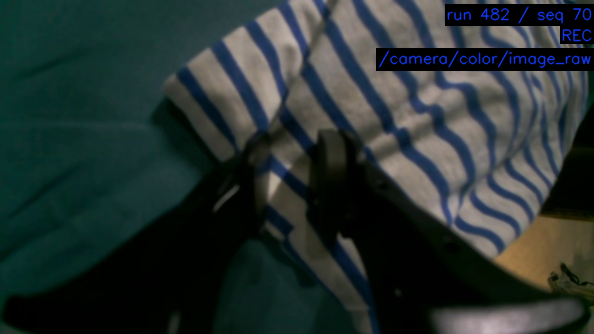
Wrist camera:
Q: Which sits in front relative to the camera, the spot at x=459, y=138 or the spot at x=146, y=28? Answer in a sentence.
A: The spot at x=146, y=28 is nearer.
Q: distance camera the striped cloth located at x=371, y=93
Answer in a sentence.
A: Its depth is about 12.7 cm.
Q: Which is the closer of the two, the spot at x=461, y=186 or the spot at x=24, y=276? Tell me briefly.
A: The spot at x=24, y=276, it seems.
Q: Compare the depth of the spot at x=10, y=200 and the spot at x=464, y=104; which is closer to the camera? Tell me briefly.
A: Should be the spot at x=10, y=200.
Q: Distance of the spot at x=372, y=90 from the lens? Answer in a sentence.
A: I'd estimate 12.7 cm.
